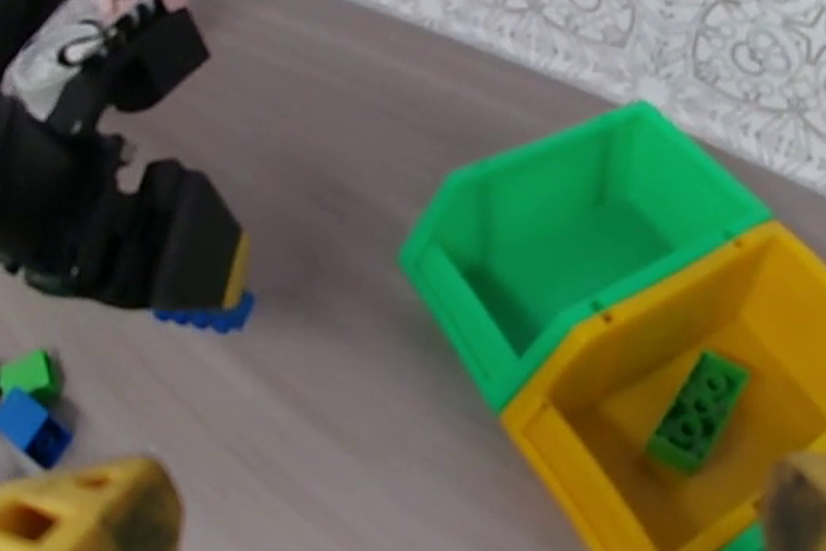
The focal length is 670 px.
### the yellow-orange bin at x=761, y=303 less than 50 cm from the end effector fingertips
Yes

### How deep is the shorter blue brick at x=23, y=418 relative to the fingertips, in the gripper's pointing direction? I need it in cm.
Around 14.6 cm

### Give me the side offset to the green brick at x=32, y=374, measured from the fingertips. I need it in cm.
28.7 cm to the left

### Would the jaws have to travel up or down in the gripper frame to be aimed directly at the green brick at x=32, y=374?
Down

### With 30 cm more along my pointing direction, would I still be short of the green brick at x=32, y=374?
No

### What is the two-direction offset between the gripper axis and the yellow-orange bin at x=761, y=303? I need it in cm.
16.6 cm to the right, 14.9 cm down

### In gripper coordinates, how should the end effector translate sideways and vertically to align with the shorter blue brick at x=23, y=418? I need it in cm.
26.9 cm to the left, 18.0 cm down

